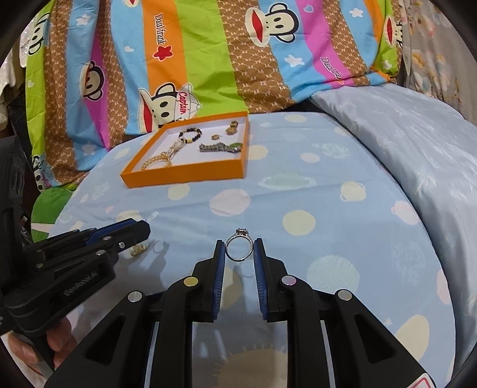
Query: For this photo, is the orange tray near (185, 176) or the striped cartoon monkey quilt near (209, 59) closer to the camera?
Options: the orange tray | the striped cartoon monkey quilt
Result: the orange tray
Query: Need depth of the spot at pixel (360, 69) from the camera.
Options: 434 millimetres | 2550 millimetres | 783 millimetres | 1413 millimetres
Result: 434 millimetres
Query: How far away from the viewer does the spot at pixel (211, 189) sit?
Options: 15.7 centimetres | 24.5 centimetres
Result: 24.5 centimetres
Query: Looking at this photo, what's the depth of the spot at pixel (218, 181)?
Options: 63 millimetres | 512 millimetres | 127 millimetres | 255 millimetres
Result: 255 millimetres
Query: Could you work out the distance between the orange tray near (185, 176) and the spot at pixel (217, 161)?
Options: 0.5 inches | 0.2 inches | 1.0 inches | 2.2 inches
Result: 2.2 inches
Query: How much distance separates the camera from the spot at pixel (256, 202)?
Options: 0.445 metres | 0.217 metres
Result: 0.217 metres
